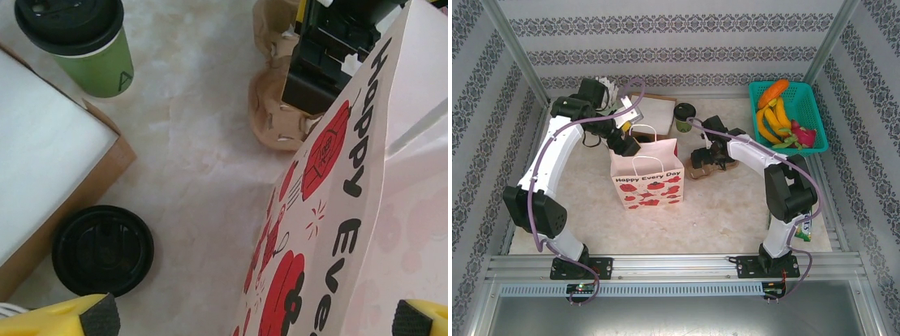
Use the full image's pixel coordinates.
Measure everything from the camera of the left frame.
Operator question: is the paper bag at <341, 244> on the right of the gripper? Return a boolean.
true
How distant is the cup carrier at <269, 122> from the gripper fingertips? Report lengths in inches.
12.8 in
lateral offset of the takeout coffee at <82, 45> from the gripper fingers? Report lengths in inches.
6.0 in left
vertical offset of the paper bag at <341, 244> from the tool axis in the end effector's frame? Report lengths in inches.
0.3 in up
